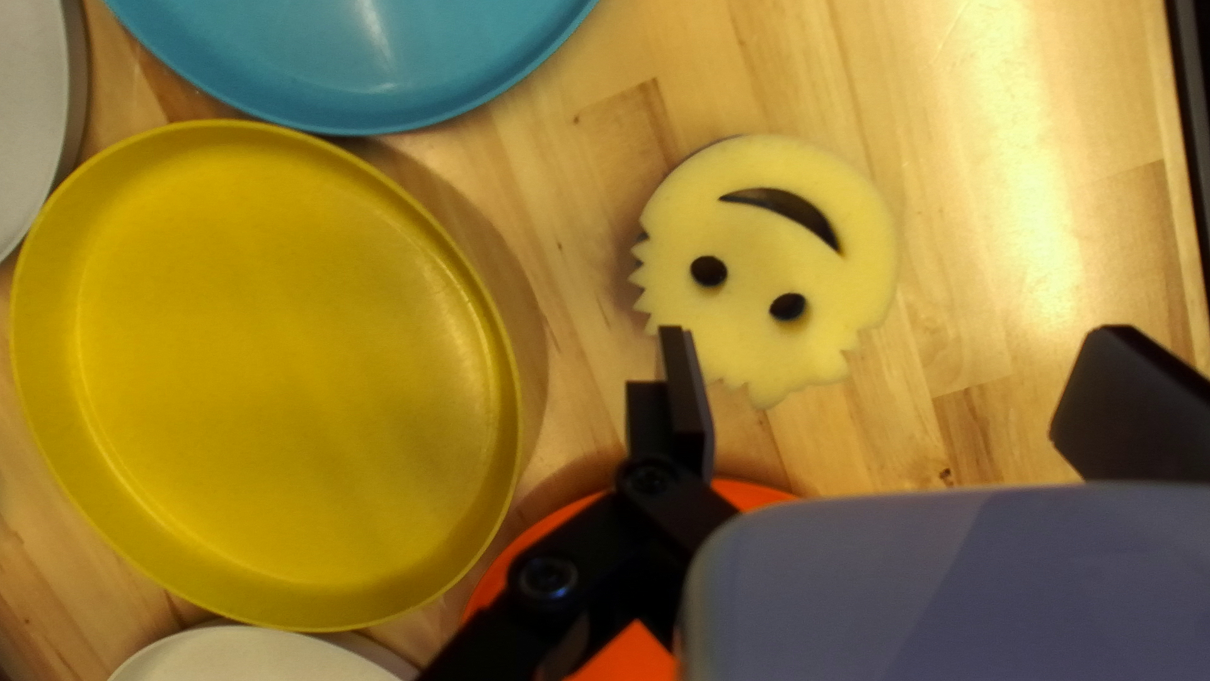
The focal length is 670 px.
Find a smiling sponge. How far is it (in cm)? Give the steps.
Position in the image: (795, 247)
Opposite edges: (653, 194), (868, 328)
Apparent span = √((868 − 653)² + (328 − 194)²) = 253 px
Real span ≈ 9.8 cm
Distance from the camera = focal length × real span / apparent span = 670 × 9.8 / 253 = 26.0 cm
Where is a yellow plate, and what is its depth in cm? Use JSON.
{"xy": [265, 378], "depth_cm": 33.6}
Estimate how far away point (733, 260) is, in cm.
25.8
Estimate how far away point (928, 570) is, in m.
0.070
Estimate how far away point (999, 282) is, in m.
0.286
